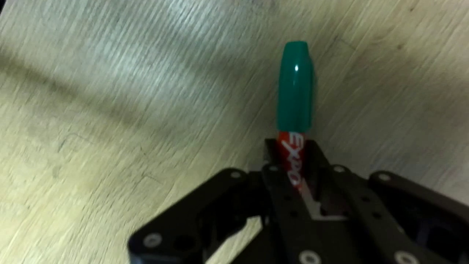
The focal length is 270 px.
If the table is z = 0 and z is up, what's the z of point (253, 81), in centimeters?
0.0 cm
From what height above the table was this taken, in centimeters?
18.7 cm
